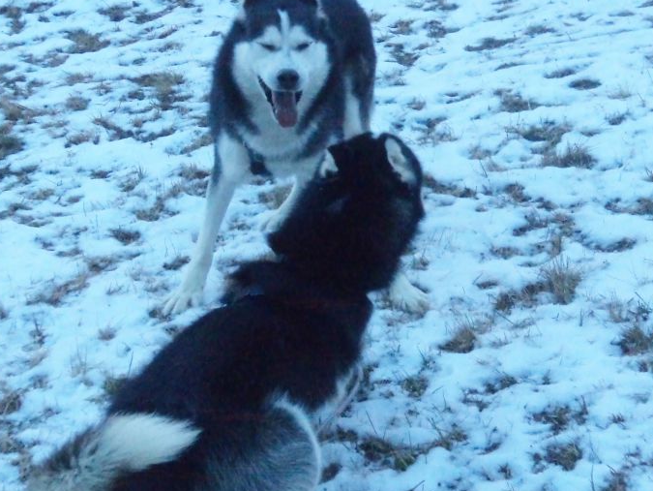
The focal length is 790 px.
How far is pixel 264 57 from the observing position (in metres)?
4.36

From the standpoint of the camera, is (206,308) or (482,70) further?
(482,70)

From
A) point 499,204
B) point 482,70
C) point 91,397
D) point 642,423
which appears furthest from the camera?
point 482,70

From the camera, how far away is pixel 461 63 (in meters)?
6.83

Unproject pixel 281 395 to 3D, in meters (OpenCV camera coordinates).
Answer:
(-0.16, 0.55, 2.88)

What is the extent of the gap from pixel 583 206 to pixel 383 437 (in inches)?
85.2

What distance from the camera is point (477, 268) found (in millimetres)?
4399

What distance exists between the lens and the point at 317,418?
3.15 m

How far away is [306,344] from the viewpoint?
307 cm

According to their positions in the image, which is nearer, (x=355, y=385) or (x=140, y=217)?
(x=355, y=385)

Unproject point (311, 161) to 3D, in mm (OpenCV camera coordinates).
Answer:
(-90, -493, 4589)

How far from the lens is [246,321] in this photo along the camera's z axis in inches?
118

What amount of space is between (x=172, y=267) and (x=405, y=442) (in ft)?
6.70

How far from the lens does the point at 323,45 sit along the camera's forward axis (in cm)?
463

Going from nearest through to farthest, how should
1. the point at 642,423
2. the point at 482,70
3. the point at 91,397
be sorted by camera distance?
the point at 642,423 < the point at 91,397 < the point at 482,70

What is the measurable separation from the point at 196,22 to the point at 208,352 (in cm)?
618

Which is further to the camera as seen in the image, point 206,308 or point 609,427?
point 206,308

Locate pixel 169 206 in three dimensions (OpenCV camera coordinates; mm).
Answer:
(-1063, -264, 5346)

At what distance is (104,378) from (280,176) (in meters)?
1.59

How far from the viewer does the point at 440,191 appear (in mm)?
5200

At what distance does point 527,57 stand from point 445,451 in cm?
437

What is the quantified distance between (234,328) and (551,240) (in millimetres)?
2242

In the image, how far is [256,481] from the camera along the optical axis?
8.66ft
